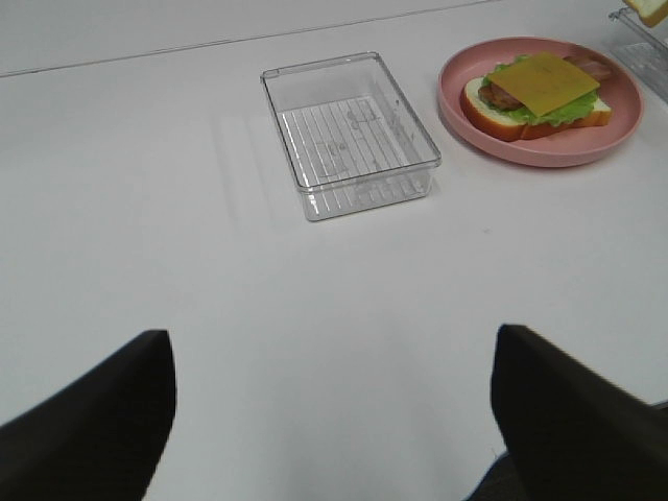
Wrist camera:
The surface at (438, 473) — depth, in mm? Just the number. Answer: 332
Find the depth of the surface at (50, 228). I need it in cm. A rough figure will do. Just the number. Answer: 48
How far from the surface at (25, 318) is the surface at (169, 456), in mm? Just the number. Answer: 173
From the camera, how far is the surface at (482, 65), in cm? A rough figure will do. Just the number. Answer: 62
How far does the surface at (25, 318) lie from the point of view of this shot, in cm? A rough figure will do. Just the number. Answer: 41
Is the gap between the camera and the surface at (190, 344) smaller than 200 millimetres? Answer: No
